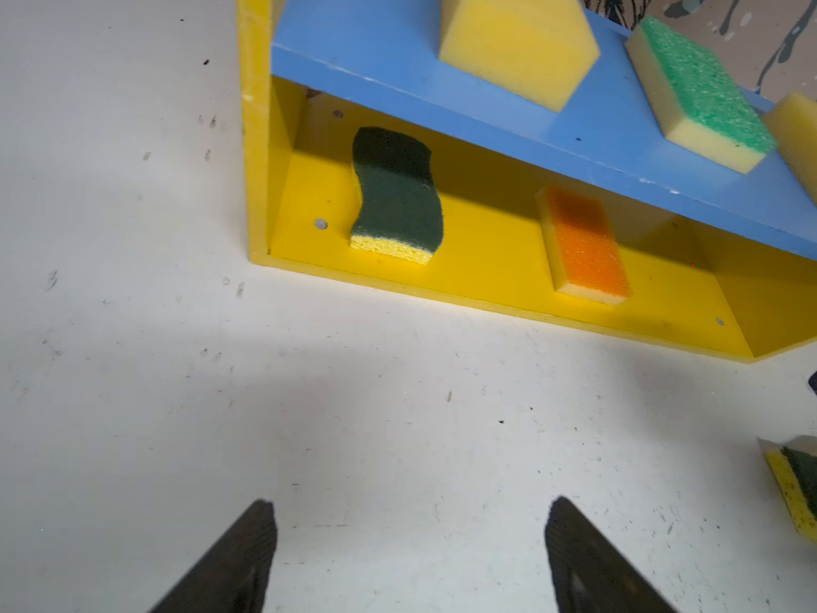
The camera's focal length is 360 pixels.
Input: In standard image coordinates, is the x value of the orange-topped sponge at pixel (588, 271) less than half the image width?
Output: no
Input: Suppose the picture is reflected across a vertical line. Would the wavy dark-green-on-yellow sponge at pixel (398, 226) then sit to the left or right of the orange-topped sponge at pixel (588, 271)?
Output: right
